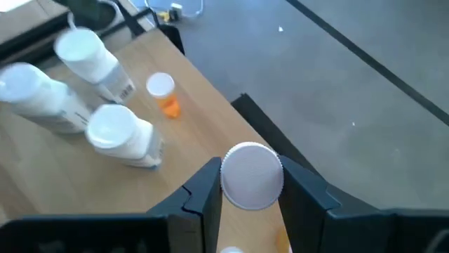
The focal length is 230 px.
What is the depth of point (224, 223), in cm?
23.5
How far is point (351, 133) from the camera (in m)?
1.34
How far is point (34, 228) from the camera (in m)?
0.03
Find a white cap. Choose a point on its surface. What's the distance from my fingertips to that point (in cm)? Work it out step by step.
Where the fingertips would meet: at (251, 165), depth ≈ 10.9 cm
White cap: at (250, 175), depth ≈ 8.9 cm
Ahead = object depth - fingertip depth = 8.9 - 10.9 = -2.0 cm
Right of the fingertips ≈ -0.2 cm
Down from the fingertips ≈ 0.0 cm
Straight-line distance = √(ahead² + right² + down²) = √((-2.0)² + (-0.2)² + 0.0²) = 2.0 cm
